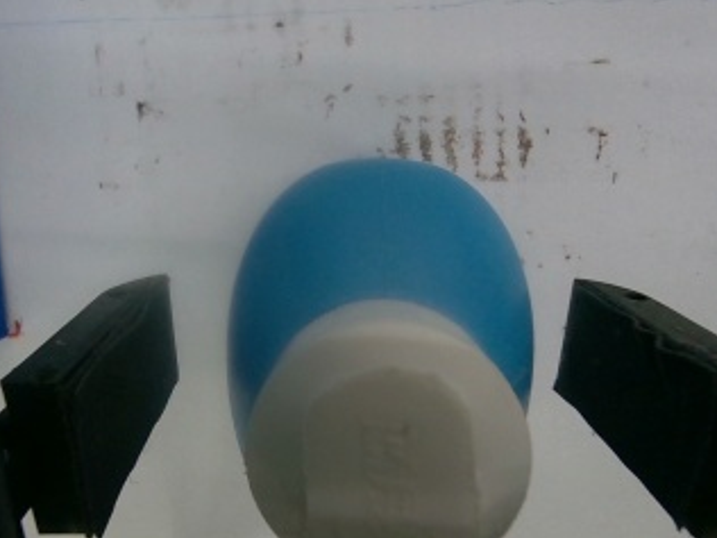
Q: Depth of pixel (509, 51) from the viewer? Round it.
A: Roughly 23cm from the viewpoint.
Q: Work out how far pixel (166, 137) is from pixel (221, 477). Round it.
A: Roughly 18cm.
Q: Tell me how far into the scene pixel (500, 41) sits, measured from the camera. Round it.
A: I'd say 23cm.
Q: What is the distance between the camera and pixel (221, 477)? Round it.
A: Somewhere near 26cm.
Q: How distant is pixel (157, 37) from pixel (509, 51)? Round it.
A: Just about 16cm.
